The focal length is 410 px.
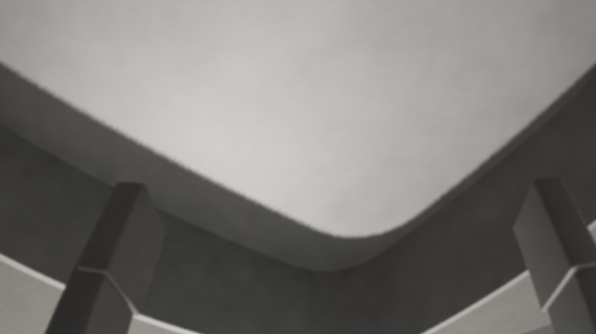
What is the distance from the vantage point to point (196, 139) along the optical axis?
20.6 centimetres

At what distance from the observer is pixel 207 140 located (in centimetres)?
20.7

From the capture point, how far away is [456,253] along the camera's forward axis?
0.229m

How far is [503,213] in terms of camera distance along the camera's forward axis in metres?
0.213

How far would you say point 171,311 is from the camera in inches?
7.92

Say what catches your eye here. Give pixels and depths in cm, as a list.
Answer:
- bin [285,88]: 18.9 cm

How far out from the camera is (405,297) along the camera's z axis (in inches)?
9.70

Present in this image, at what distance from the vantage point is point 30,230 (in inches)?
6.81

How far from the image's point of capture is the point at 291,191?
23.5cm
